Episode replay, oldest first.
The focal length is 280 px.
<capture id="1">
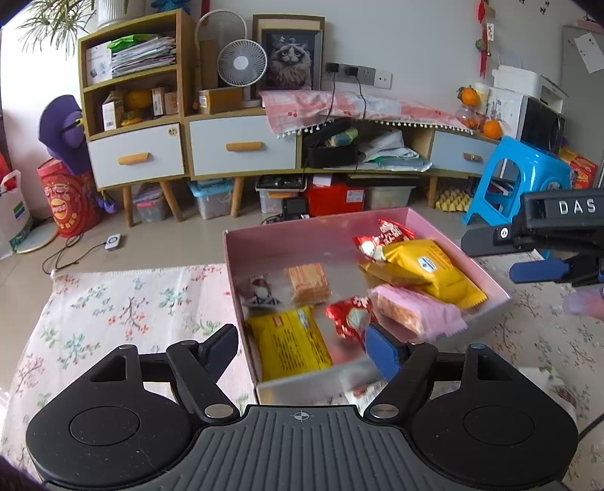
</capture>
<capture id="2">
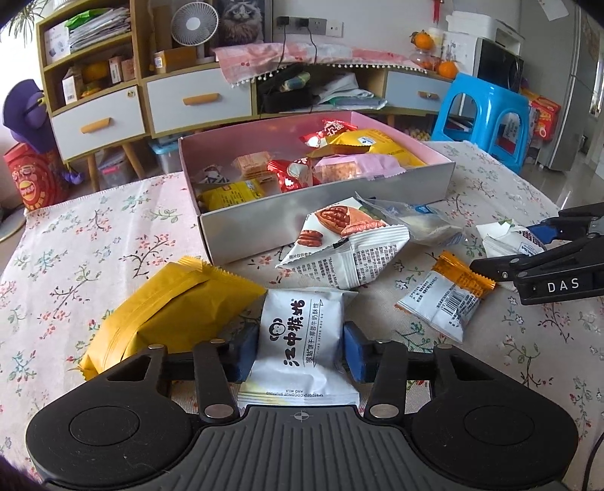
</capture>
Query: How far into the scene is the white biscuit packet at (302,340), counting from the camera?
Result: Close to 136 mm.
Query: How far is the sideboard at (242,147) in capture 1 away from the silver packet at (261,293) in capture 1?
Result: Somewhere around 745 mm.
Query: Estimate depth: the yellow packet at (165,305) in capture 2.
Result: The yellow packet at (165,305) in capture 2 sits about 129 mm away.
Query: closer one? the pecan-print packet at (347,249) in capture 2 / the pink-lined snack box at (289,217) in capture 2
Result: The pecan-print packet is closer to the camera.
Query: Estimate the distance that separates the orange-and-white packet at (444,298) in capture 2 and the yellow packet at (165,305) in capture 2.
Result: Roughly 162 mm.
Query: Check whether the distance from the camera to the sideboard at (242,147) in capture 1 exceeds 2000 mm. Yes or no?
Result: no
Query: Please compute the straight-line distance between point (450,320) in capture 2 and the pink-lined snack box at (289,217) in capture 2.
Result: 129 mm
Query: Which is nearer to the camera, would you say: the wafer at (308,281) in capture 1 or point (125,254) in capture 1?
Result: The wafer at (308,281) in capture 1 is closest.
